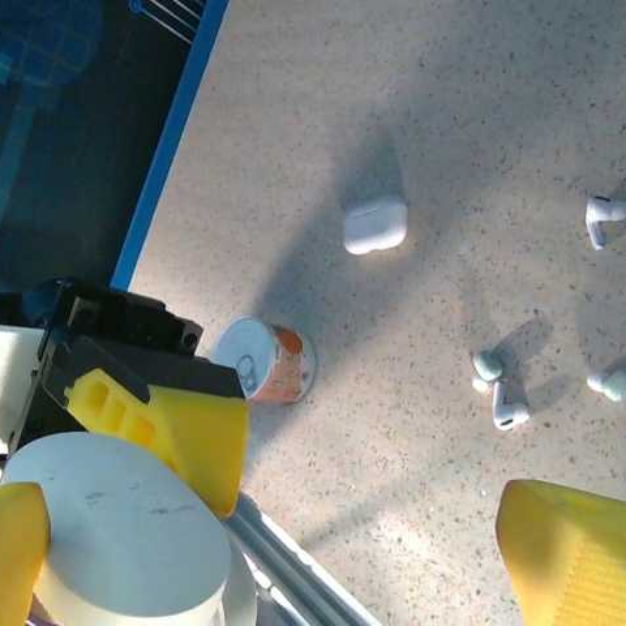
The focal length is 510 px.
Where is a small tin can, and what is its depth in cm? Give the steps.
Position in the image: (264, 361)
Edge pixels: (214, 346), (313, 378)
Size in the image = √((313 − 214)² + (378 − 346)²) = 104 px
Real size ≈ 9.5 cm
Distance from the camera = focal length × real size / size in the image = 510 × 9.5 / 104 = 46.6 cm
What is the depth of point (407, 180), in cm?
43.2
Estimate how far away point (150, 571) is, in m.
0.09
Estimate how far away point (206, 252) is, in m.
0.61
